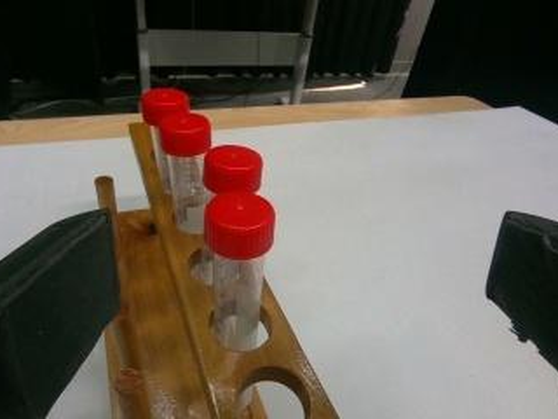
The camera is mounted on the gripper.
The breadth of the red cap @ 239,213 is about 2.0 cm.
Relative to the camera, the red cap @ 239,213 sits at a depth of 10.9 cm.
